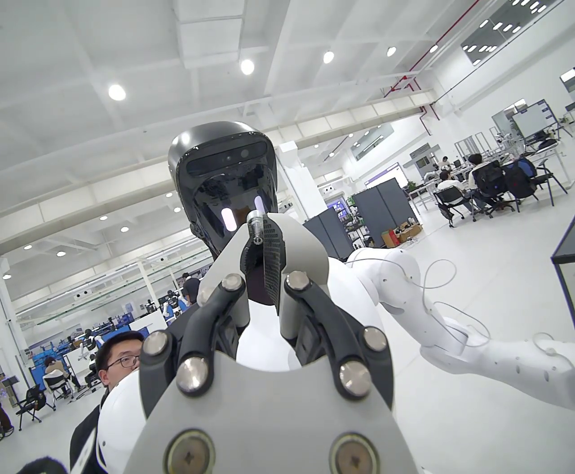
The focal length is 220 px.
Operator: From this vantage point, how far off is the spot at column 183, row 153 (feet)? Use a full sentence.
Robot: The spot at column 183, row 153 appears at a camera distance of 0.9 feet.
Operator: Find the real distance, not the image one, between the spot at column 50, row 89 and the spot at column 110, row 25. Use feet. Use a full sentence.
Robot: Measured point to point, the spot at column 50, row 89 and the spot at column 110, row 25 are 4.4 feet apart.
Operator: Please report the distance between the lens and the spot at column 414, row 221. Use feet. Use a full sentence.
Robot: The distance from the camera to the spot at column 414, row 221 is 12.7 feet.
Operator: Please report the distance between the lens and the spot at column 338, row 352. Use feet. Use a full sentence.
Robot: Measured from the camera, the spot at column 338, row 352 is 0.2 feet away.
Operator: From the camera's point of view, how much farther is the spot at column 153, row 77 than the spot at column 110, row 25 (feet)? Use a full sentence.
Robot: Measured from the camera, the spot at column 153, row 77 sits behind the spot at column 110, row 25 by 3.0 feet.
Operator: Tell me the distance between the spot at column 338, row 352 and the spot at column 183, row 153. Use feet. Use a full sentence.
Robot: Going straight from the spot at column 338, row 352 to the spot at column 183, row 153 covers 0.9 feet.
Operator: Depth to the spot at column 43, row 159, please. Use feet. Use a full sentence.
Robot: The scene depth at the spot at column 43, row 159 is 12.4 feet.
